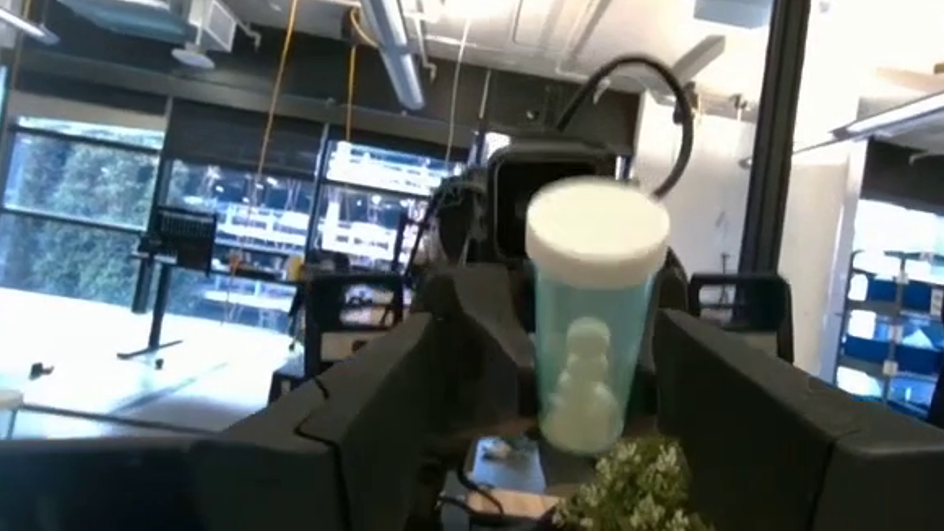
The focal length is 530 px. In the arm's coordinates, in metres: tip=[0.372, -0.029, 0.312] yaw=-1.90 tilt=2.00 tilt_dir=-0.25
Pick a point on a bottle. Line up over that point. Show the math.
Bottle: at (595, 336)
Spot straight below the gripper: (541, 346)
Gap right in the image ≈ 0.009 m
Gap up in the image ≈ -0.010 m
Image right, in the arm's axes = (cos(yaw), sin(yaw)) = (cos(-1.90), sin(-1.90)) = (-0.323, -0.946)
Image up, in the arm's axes = (-sin(yaw), cos(yaw)) = (0.946, -0.323)
Move = gap right × image right + gap up × image up = 0.009 × (-0.323, -0.946) + (-0.010) × (0.946, -0.323) = (-0.012, -0.005) m
New position = tip + move = (0.372, -0.029) + (-0.012, -0.005) = (0.360, -0.034) m
Distance to move = √((-0.012)² + (-0.005)²) = 0.013 m
Lined up before moving (within 0.02 m)? 0.013 < 0.02, so yes
